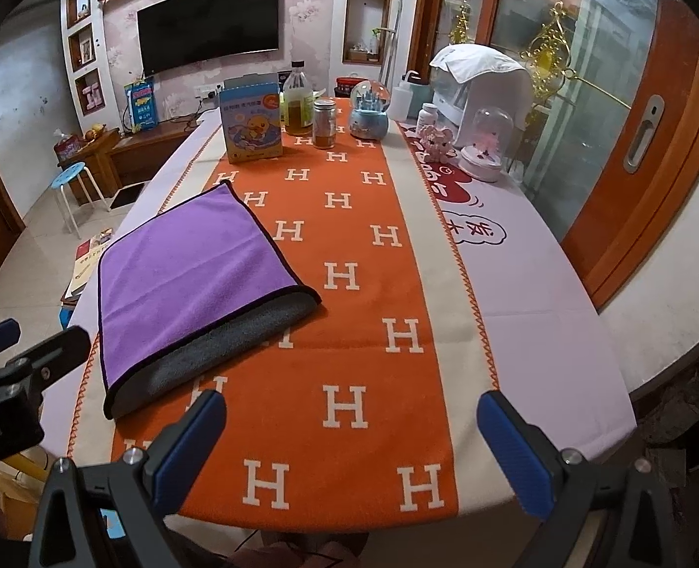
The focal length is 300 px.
What's the depth to the surface at (525, 294), in cm? No need to be exact. Spell it out. forty centimetres
Pick the nearer of the surface at (459, 107) and the surface at (237, 139). the surface at (237, 139)
Can you tell me which is farther away, the surface at (578, 406) or the surface at (199, 104)? the surface at (199, 104)
Compute the depth of the surface at (118, 356) in camera coordinates. I need it in cm. No need to be exact. Spell it out. twenty-eight centimetres
What's the distance between the surface at (578, 406) and the surface at (459, 107), in cm? No need to be exact. Spell it out. seventy-one centimetres
Report the point-to-point distance between the surface at (237, 139) and the surface at (339, 423). I need it in cm. No need to be exact. Spell it out. fifty-seven centimetres
How far from the camera would you say the surface at (339, 423) is, in cm? No need to be exact. Spell it out. twenty-seven centimetres
